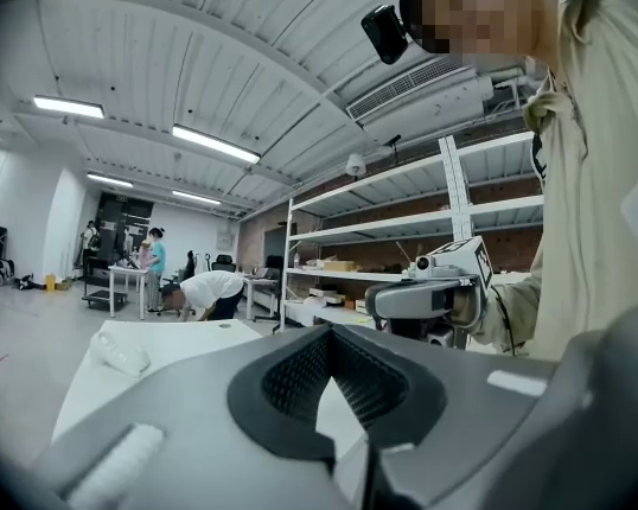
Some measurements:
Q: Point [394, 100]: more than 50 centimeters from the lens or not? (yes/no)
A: yes
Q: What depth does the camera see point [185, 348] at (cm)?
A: ~49.6 centimeters
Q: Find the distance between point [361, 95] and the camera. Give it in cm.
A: ~149.3 centimeters
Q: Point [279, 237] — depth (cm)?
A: ~312.0 centimeters
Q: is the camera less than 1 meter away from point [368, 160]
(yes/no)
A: no
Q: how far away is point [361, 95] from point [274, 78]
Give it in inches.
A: ~37.3 inches
